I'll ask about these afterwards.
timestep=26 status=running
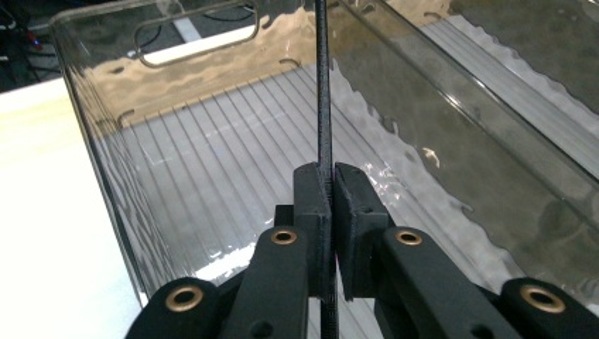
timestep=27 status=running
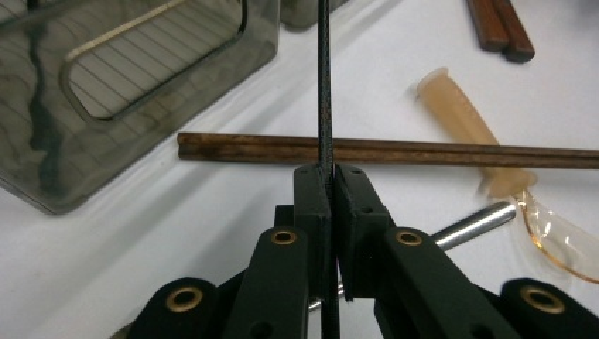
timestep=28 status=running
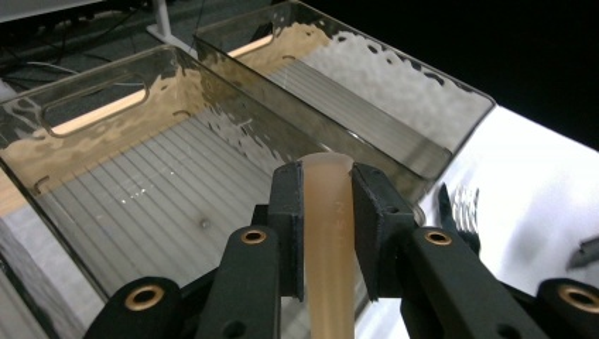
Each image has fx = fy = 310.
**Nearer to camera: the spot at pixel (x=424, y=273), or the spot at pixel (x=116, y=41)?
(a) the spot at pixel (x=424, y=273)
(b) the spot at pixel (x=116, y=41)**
a

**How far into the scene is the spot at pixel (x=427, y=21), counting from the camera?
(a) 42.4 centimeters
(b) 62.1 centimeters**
b

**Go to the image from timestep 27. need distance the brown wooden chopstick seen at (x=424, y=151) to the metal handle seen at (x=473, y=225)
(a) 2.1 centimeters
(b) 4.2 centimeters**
b

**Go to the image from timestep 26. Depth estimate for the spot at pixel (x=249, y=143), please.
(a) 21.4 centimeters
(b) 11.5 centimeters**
a

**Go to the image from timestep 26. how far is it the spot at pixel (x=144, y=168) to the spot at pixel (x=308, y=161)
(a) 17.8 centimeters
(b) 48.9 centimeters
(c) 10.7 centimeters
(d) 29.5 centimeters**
c

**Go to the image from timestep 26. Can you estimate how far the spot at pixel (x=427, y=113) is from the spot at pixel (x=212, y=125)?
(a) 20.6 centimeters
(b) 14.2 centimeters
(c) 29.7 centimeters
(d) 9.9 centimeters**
b

